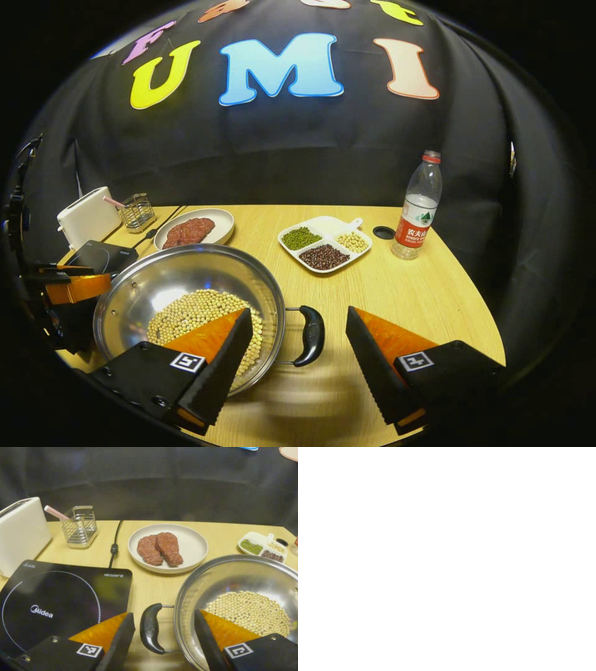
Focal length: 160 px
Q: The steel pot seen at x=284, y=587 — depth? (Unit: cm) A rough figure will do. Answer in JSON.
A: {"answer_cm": 22}
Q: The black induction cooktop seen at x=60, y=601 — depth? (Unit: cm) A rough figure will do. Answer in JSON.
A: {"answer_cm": 23}
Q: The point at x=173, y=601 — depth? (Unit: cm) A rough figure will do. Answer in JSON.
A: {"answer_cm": 30}
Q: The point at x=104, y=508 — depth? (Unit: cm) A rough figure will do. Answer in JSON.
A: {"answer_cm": 58}
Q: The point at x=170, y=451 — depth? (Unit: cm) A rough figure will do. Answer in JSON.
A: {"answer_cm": 42}
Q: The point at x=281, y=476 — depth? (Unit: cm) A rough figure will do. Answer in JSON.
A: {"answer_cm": 40}
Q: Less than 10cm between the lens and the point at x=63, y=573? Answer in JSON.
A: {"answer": false}
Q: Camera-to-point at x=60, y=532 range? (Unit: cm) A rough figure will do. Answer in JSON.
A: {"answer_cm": 54}
